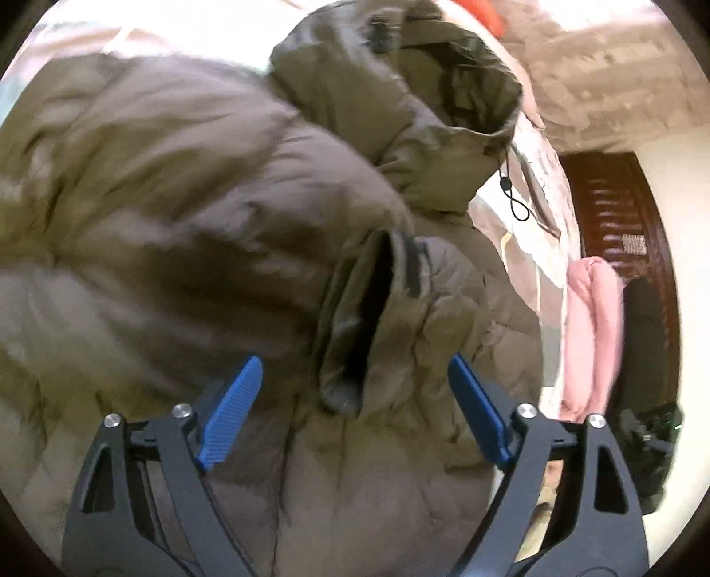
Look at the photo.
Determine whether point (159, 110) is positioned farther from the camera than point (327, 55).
nope
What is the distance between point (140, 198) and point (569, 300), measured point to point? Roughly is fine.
~39 inches
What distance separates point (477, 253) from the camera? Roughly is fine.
~13 inches
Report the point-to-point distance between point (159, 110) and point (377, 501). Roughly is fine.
~14 inches
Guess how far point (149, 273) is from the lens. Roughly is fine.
~5 inches
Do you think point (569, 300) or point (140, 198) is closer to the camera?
point (140, 198)
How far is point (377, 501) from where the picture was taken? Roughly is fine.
~8 inches
